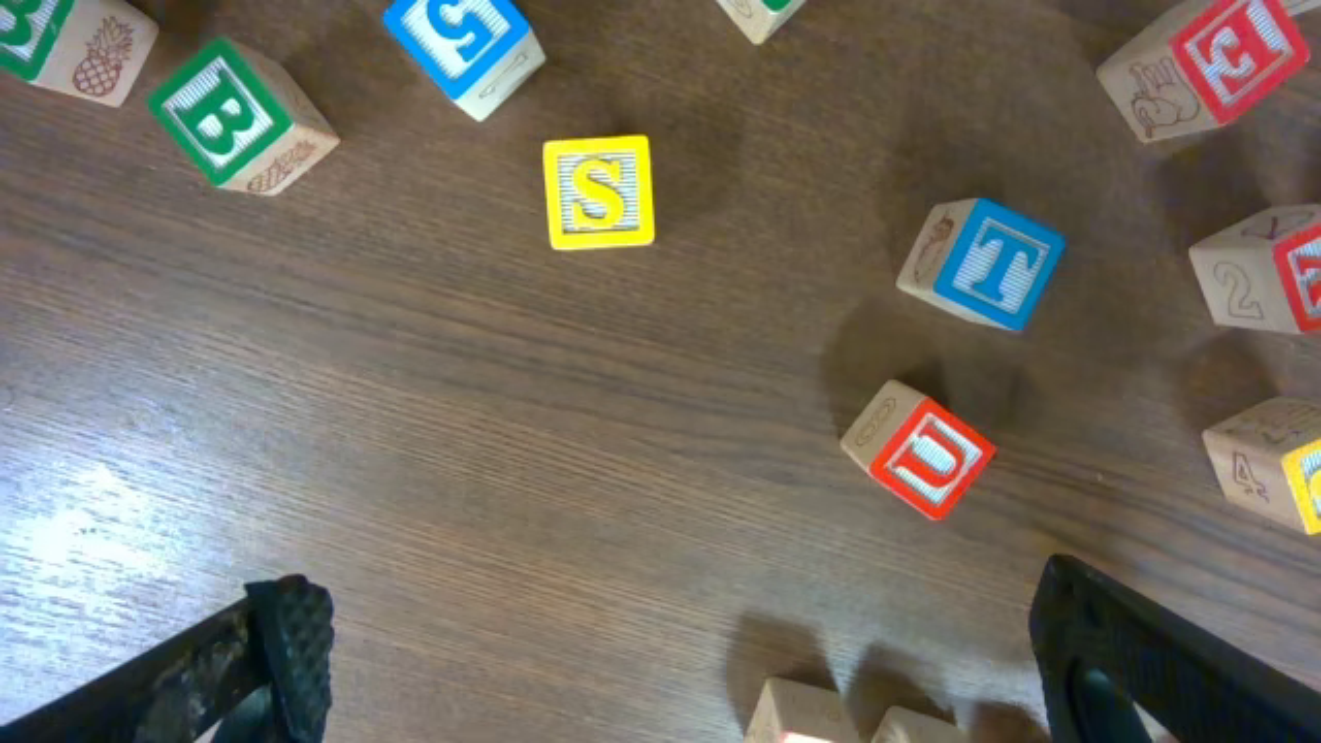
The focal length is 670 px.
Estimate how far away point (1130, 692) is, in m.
0.07
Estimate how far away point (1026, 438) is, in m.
0.24
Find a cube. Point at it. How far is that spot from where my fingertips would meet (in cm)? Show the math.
Where the fingertips would meet: at (654, 609), depth ≈ 9.5 cm
Cube: at (979, 269), depth ≈ 19.6 cm
Forward = object depth − fingertip depth = 19.6 − 9.5 = 10.1 cm
Right of the fingertips ≈ 9.4 cm
Down from the fingertips ≈ -6.4 cm
Straight-line distance = √(forward² + right² + down²) = √(10.1² + 9.4² + (-6.4)²) = 15.2 cm
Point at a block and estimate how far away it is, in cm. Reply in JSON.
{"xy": [236, 112], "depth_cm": 18.5}
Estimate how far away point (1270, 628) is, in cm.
25.1
